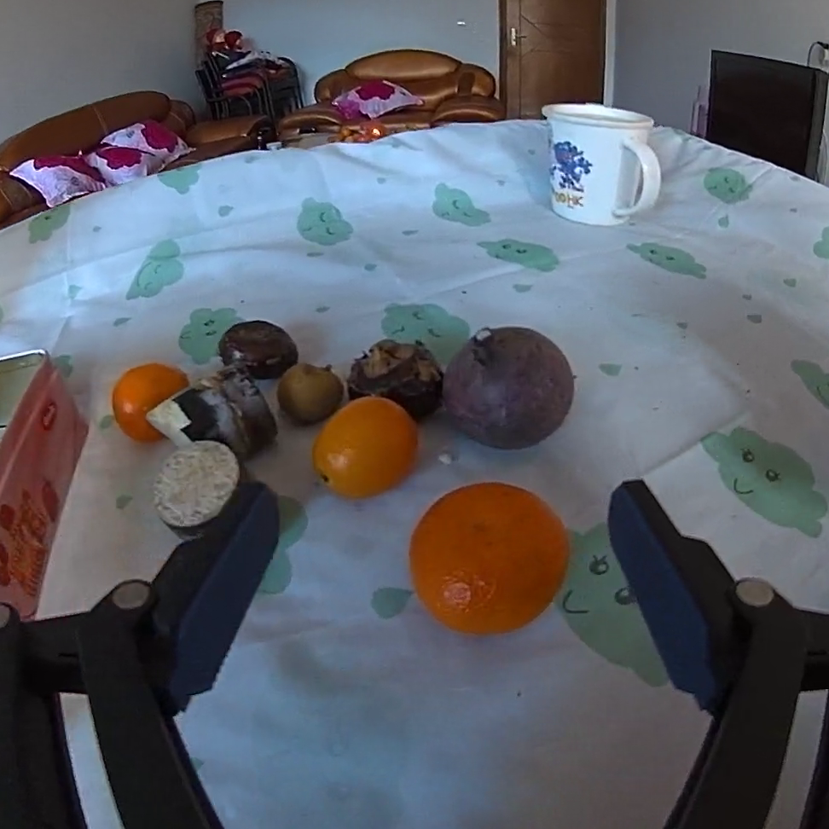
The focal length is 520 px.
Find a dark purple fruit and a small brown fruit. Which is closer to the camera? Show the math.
Dark purple fruit: pixel (507, 388), depth ~ 18.7 cm
Small brown fruit: pixel (309, 392), depth ~ 21.6 cm
Compare the depths: 18.7 < 21.6
Closer to the camera: dark purple fruit
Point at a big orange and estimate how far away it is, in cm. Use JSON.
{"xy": [489, 559], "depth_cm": 13.2}
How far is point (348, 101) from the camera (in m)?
3.232
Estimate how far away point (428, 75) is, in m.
3.430
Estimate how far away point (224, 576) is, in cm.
7.7
